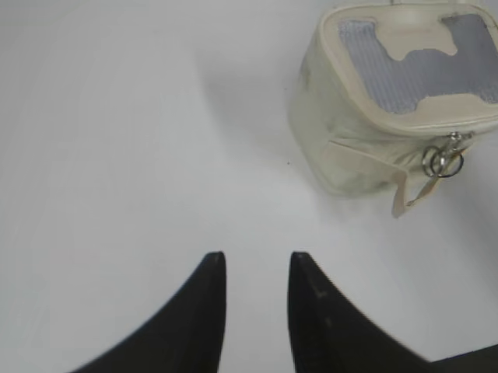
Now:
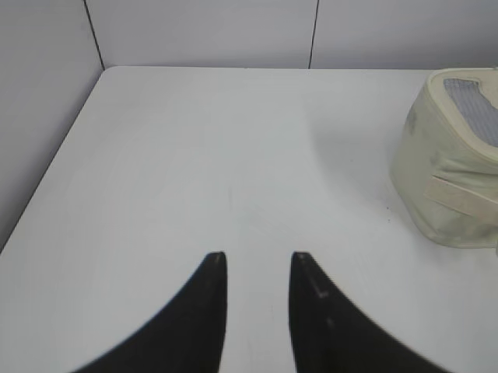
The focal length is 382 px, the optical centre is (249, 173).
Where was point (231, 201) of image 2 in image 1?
[115, 186]
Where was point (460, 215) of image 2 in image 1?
[357, 174]
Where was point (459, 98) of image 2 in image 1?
[354, 49]
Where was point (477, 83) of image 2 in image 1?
[373, 24]
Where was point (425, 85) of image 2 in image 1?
[317, 32]
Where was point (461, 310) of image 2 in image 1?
[361, 267]
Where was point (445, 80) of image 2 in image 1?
[339, 23]
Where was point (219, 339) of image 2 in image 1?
on the gripper
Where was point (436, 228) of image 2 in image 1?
[335, 184]
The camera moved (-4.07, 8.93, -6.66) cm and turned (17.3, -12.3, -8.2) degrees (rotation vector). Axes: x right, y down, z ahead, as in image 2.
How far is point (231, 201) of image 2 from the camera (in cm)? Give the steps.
Match in image 1: (115, 186)
Lens distortion: small
Without the rotation = (115, 186) rotated by (-17.3, 12.3, 8.2) degrees = (189, 289)
Shift in y = 289 − 201 = 88 px
Pixels from centre = 289 − 173 = 116 px
Depth = (focal length × move down − pixels from centre × move ahead) / shift = (382 × 8.93 − 116 × (-6.66)) / 88 = (3411.26 − (-772.56)) / 88 = 4183.82 / 88 = 47.5 cm
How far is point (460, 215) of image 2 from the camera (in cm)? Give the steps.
Match in image 1: (357, 174)
Lens distortion: small
Without the rotation = (357, 174) rotated by (-17.3, 12.3, 8.2) degrees = (452, 324)
Shift in y = 324 − 215 = 109 px
Pixels from centre = 324 − 173 = 151 px
Depth = (focal length × move down − pixels from centre × move ahead) / shift = (382 × 8.93 − 151 × (-6.66)) / 109 = (3411.26 − (-1005.66)) / 109 = 4416.92 / 109 = 40.5 cm
